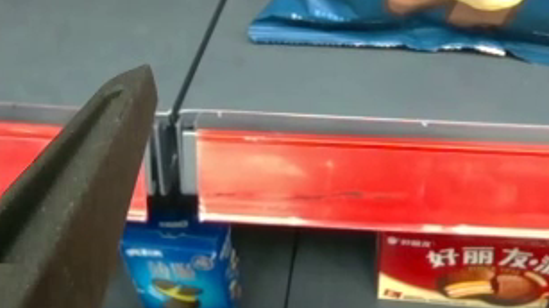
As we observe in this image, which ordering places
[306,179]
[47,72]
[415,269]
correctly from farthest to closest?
[415,269] > [47,72] > [306,179]

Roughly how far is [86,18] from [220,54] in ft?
0.281

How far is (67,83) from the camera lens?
283 millimetres

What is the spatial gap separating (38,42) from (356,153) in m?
0.177

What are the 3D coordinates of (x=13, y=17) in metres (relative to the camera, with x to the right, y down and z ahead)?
(-0.141, -0.075, 0.331)

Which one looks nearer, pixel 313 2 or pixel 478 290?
pixel 313 2

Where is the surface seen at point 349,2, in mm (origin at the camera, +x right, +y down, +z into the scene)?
(35, -71, 270)

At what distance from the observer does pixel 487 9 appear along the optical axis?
0.260 m

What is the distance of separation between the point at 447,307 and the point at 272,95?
17.59 inches

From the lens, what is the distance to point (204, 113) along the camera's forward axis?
0.261 metres

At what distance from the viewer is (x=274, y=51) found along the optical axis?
11.49 inches

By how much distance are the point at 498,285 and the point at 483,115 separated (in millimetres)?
405

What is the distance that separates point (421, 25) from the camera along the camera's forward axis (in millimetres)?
280

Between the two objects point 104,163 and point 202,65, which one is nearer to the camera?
point 104,163

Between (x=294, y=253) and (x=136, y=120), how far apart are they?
0.583 metres

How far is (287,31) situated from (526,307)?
0.469 m

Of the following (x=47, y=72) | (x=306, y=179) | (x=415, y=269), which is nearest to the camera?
(x=306, y=179)

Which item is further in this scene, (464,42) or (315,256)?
(315,256)

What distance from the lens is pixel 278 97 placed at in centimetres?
26.4

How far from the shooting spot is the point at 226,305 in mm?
608

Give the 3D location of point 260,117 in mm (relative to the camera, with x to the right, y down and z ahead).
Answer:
(-6, -16, 258)

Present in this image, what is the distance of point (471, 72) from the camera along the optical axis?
27.1cm

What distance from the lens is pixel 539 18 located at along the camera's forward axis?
261 millimetres
